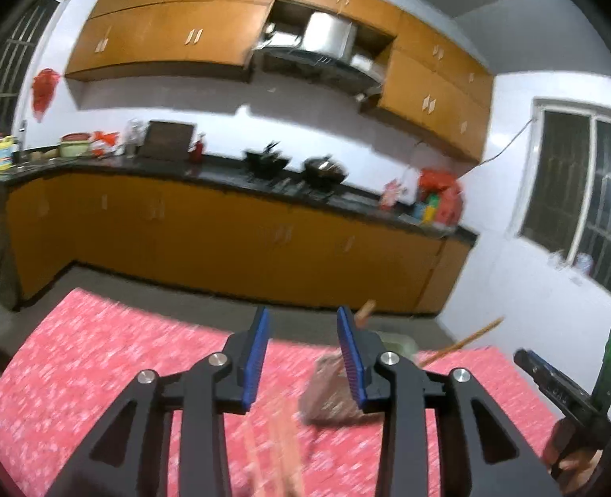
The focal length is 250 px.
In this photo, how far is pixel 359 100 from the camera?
1692 mm

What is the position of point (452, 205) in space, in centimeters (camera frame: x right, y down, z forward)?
(121.5, -36.2, 174.2)

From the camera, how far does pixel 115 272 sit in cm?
130.9

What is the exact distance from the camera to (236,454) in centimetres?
21.8

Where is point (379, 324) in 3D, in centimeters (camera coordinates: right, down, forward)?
(55.5, 56.3, 170.6)

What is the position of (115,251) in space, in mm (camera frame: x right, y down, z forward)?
(-1229, 15, 1239)

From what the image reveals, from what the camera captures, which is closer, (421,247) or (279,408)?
(279,408)

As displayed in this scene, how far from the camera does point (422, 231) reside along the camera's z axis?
1572 millimetres

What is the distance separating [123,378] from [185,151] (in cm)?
171.6

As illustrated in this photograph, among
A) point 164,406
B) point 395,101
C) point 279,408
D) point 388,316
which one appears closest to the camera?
point 164,406

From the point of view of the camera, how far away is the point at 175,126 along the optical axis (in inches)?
58.38

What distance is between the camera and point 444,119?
4.862ft

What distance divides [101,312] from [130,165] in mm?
1232

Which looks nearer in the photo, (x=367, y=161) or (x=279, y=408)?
(x=279, y=408)

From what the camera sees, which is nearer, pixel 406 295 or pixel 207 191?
pixel 207 191

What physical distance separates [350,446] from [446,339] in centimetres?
185.2

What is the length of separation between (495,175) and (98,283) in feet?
10.15

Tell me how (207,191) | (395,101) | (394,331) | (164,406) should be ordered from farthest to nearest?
(394,331) → (395,101) → (207,191) → (164,406)

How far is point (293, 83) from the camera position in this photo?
1563 millimetres

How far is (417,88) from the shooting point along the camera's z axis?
136.6 cm

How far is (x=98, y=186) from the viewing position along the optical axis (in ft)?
3.47

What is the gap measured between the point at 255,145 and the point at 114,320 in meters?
1.63

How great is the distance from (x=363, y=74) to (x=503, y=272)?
1.70 m
